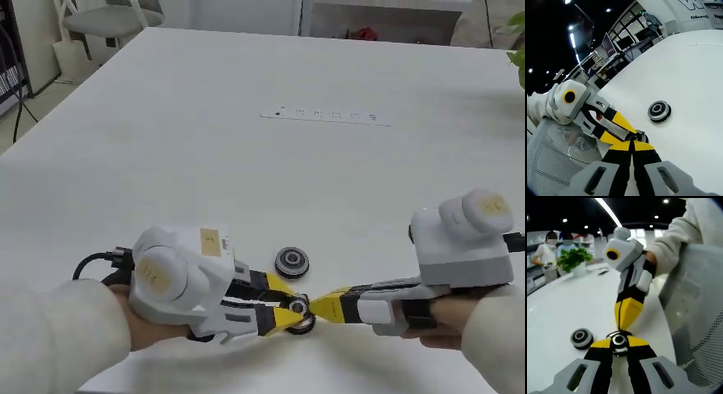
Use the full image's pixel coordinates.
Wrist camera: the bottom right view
Question: What distance is the potted plant at x=573, y=259 from the camera at? Answer in a sentence.
Answer: The potted plant at x=573, y=259 is at a depth of 61.1 cm.

Question: distance camera the spot at x=549, y=320
Answer in a sentence.
Answer: The spot at x=549, y=320 is at a depth of 18.5 cm.

Question: Which object, the spot at x=567, y=308 or the spot at x=550, y=284, has more distance to the camera? Answer in a sentence.
Answer: Of the pair the spot at x=567, y=308 and the spot at x=550, y=284, the one farther out is the spot at x=550, y=284.

